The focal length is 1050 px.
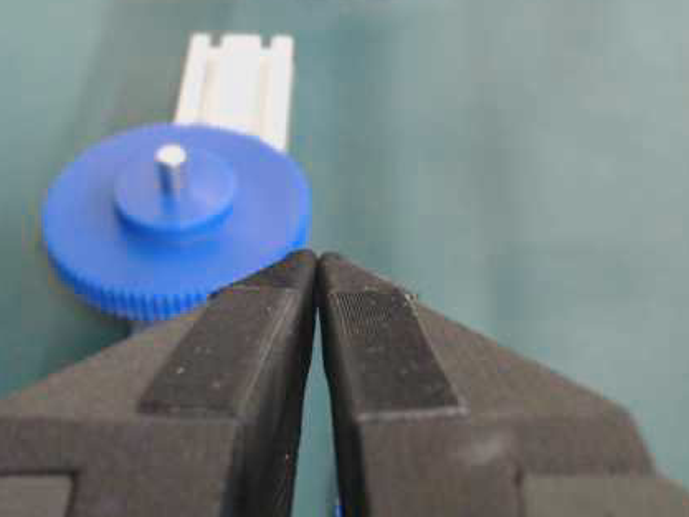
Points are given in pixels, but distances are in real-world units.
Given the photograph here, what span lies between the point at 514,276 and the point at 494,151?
12.1cm

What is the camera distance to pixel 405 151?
62.8 cm

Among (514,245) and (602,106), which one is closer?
(514,245)

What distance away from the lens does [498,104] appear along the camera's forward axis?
2.211 ft

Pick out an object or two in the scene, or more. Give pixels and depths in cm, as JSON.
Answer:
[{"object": "larger gear", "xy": [175, 232], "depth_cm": 42.6}]

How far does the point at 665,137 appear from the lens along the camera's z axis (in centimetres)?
64.9

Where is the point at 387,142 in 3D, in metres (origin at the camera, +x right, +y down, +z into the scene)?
(0.026, -0.070, 0.634)

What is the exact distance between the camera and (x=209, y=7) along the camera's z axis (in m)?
0.77

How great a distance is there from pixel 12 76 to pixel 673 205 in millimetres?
426

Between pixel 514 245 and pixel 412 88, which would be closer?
pixel 514 245

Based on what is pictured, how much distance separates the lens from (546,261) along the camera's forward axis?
0.55 metres

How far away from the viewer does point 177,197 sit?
1.438ft

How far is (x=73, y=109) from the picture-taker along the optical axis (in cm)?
65.7

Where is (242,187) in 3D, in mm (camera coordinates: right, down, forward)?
(-45, -31, 465)

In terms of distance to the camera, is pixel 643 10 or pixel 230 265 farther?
pixel 643 10

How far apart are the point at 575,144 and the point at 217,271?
0.30 meters

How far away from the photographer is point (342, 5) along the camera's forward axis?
0.78m

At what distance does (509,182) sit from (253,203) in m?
0.20
